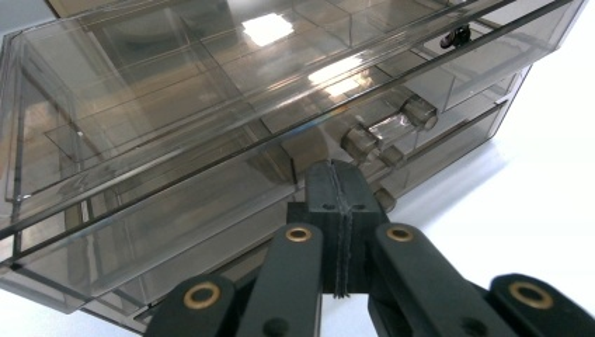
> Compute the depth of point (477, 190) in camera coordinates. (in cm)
It's about 18.9 cm away.
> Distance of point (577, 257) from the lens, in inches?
6.2 in from the camera.
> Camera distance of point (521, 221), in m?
Around 0.174 m.
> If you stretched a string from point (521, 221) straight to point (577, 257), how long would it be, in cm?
I'd say 2.9 cm.
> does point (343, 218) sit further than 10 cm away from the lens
No
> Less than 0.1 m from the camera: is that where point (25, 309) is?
No
